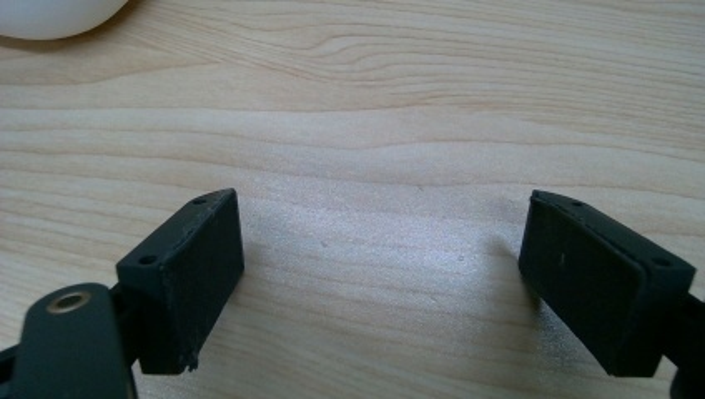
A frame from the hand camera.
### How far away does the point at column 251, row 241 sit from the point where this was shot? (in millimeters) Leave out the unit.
104

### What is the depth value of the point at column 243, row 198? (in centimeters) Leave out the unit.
11.1

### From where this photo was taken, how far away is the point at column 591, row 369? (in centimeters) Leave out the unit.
8.9

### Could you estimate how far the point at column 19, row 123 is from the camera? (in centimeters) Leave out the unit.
12.4

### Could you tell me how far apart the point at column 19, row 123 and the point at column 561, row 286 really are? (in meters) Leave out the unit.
0.172

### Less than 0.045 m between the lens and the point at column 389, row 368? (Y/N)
N.

